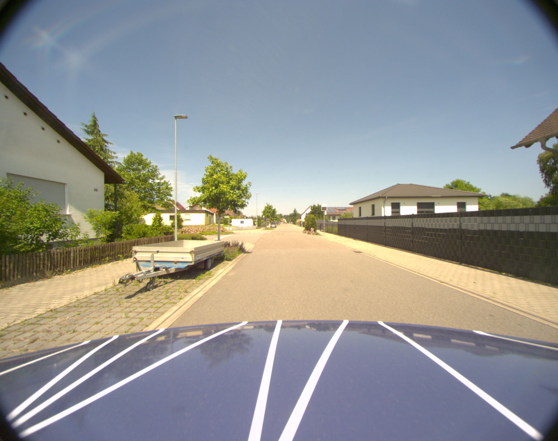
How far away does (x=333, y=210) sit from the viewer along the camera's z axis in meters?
53.6

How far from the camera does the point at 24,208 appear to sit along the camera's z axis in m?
5.77

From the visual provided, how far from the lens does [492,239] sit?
19.2 ft

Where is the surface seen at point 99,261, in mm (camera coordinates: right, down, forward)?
(-6301, 1345, 6845)

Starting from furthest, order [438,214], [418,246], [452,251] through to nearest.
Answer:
[438,214]
[418,246]
[452,251]

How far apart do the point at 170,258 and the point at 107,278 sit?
8.53 feet

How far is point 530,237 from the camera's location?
4885 mm

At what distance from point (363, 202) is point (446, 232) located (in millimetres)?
19747

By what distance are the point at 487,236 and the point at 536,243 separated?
3.81ft

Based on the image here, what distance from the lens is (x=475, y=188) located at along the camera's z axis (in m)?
41.3

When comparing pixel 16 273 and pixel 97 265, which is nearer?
pixel 16 273

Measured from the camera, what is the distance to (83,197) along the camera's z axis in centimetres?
923

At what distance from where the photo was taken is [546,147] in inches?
260

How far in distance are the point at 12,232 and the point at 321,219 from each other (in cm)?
3524

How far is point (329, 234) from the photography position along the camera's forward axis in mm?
25972

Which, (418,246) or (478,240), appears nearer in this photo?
(478,240)

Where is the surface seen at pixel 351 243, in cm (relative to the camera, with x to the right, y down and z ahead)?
(553, 164, 1518)

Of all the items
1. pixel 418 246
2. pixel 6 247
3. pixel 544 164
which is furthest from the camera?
pixel 544 164

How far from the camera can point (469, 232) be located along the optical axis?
6502 mm

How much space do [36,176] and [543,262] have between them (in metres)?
16.0

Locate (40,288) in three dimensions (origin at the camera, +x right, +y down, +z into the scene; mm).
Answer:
(-6047, 1654, 4945)

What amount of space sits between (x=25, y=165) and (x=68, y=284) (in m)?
5.46

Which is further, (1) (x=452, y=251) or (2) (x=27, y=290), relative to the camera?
(1) (x=452, y=251)
